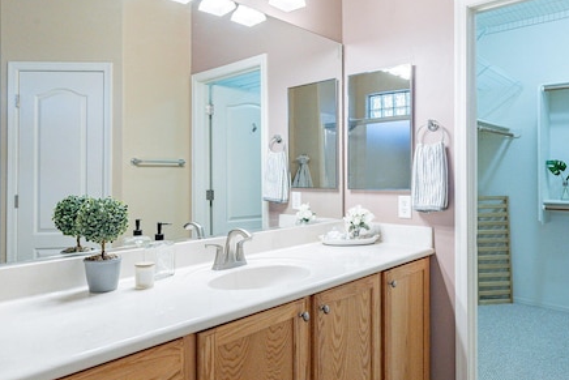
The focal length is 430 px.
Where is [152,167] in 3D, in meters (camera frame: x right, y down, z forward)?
(-0.51, -0.09, 1.69)

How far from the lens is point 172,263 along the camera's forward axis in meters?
1.63

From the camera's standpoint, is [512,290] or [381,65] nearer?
[381,65]

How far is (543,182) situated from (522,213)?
40cm

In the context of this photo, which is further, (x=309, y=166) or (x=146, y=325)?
(x=309, y=166)

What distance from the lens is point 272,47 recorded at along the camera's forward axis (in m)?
2.16

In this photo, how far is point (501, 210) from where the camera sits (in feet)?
12.6

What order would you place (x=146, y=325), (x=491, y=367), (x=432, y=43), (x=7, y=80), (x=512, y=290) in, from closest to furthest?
1. (x=146, y=325)
2. (x=7, y=80)
3. (x=432, y=43)
4. (x=491, y=367)
5. (x=512, y=290)

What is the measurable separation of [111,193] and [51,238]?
9.1 inches

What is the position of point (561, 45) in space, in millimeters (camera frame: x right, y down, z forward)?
(2343, -1223, 3428)

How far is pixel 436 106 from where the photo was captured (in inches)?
81.2

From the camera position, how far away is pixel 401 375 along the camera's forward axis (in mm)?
1883

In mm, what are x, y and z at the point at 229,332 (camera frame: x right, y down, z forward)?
(-149, 388, 1196)

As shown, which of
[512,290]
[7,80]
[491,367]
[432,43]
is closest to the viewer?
[7,80]

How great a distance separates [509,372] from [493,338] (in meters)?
0.54

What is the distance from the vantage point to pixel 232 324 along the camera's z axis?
1208 millimetres

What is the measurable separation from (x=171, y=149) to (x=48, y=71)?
1.65ft

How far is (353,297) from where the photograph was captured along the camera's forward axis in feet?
5.31

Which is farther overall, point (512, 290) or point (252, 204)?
point (512, 290)

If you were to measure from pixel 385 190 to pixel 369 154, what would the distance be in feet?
0.71

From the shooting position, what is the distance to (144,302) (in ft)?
4.21

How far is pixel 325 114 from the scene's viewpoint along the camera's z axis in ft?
8.03

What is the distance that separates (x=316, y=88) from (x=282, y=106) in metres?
0.28
